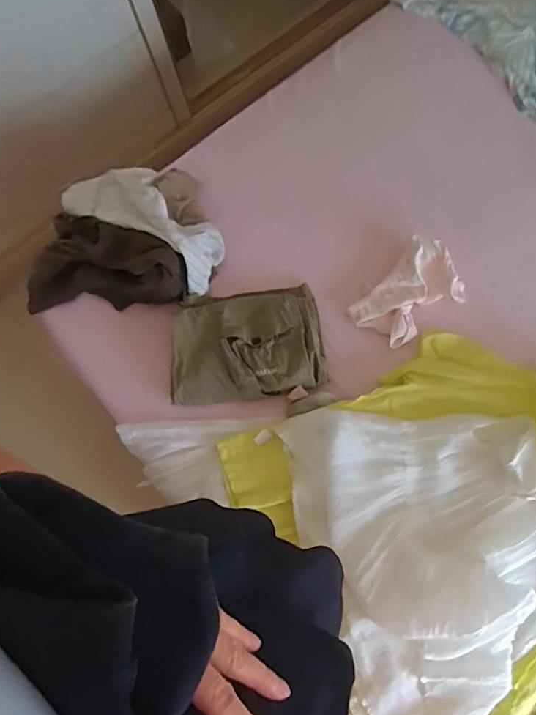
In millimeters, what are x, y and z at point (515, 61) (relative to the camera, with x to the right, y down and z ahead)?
(522, -605, 1079)

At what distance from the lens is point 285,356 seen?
877 millimetres

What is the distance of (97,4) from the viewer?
1310 millimetres

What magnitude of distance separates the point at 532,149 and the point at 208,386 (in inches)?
32.97

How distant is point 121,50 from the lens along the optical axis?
1.412 m

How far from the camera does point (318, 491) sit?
0.768 m

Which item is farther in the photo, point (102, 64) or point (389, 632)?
point (102, 64)

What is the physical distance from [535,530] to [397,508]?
0.734 feet

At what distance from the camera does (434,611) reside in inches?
25.45

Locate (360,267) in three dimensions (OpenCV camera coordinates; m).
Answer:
(0.196, -0.177, 1.036)

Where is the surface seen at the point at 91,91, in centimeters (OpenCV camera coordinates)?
(-43.3, -64.9, 143.9)

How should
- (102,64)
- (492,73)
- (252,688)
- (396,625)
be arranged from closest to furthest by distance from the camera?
(252,688) → (396,625) → (492,73) → (102,64)

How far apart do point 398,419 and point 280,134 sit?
0.705m

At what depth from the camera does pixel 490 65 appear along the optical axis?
1100mm

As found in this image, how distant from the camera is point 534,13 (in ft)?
3.592

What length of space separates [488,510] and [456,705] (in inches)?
12.17

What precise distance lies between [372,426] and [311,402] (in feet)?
0.394

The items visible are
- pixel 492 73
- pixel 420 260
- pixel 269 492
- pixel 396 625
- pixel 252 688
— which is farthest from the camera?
pixel 492 73

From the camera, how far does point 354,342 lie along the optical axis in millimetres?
978

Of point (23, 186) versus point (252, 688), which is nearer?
point (252, 688)

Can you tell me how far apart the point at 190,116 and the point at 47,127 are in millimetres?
418

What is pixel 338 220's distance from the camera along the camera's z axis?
1.171 metres

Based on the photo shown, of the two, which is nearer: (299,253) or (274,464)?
(274,464)
